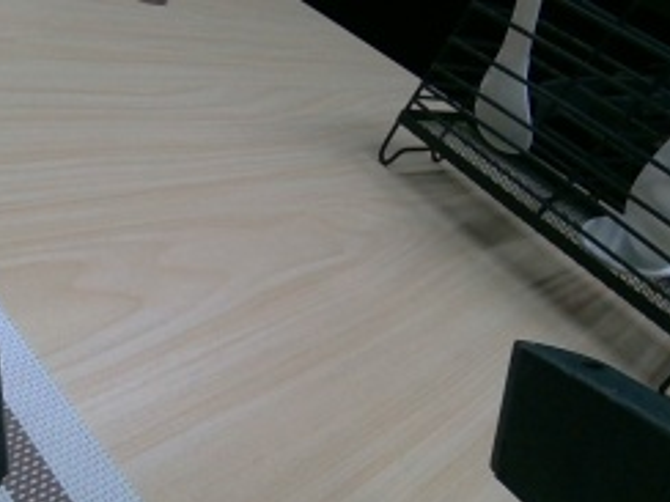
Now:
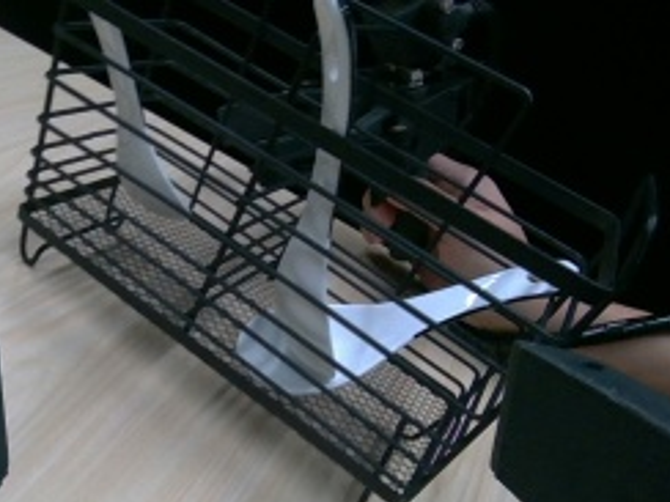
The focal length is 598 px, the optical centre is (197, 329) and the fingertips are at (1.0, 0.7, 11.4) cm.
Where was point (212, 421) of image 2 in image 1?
[537, 296]
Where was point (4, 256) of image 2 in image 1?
[366, 154]
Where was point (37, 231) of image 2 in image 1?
[413, 133]
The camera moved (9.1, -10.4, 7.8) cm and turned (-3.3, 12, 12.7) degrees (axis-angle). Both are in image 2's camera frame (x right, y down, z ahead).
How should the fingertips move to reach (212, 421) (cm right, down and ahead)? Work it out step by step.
Match in image 1: (537, 296)
Lens distortion: small
Corrected for the turn = (537, 296) rotated by (3.3, -12, -12.7) degrees = (372, 211)
Disparity in y = 211 - 421 = -210 px
Pixels from centre = 211 - 329 = -118 px
Depth = (focal length * move down - pixels from centre * move ahead) / disparity = (598 * (-10.4) - (-118) * 7.8) / (-210) = (-6219.2 - (-920.4)) / (-210) = -5298.8 / (-210) = 25.2 cm
Right of the camera = (x - centre x) * depth / focal length = (212 - 197) * 25.2 / 598 = 0.6 cm
Down from the camera = (y - centre y) * depth / focal length = (421 - 329) * 25.2 / 598 = 3.9 cm
Offset = (right, down, depth) - fingertips = (0.6, 3.9, 25.2) - (1.0, 0.7, 11.4) = (-0.4, 3.2, 13.8) cm
Between the fingers? no
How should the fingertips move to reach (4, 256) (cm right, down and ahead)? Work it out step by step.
Match in image 1: (366, 154)
Lens distortion: small
Corrected for the turn = (366, 154) rotated by (3.3, -12, -12.7) degrees = (194, 103)
Disparity in x = 194 - 4 = 190 px
Pixels from centre = 194 - 197 = -3 px
Depth = (focal length * move right - pixels from centre * move ahead) / disparity = (598 * 9.1 - (-3) * 7.8) / 190 = (5441.8 - (-23.4)) / 190 = 5465.2 / 190 = 28.8 cm
Right of the camera = (x - centre x) * depth / focal length = (4 - 197) * 28.8 / 598 = -9.3 cm
Down from the camera = (y - centre y) * depth / focal length = (256 - 329) * 28.8 / 598 = -3.5 cm
Offset = (right, down, depth) - fingertips = (-9.3, -3.5, 28.8) - (1.0, 0.7, 11.4) = (-10.3, -4.2, 17.4) cm
Between the fingers? no
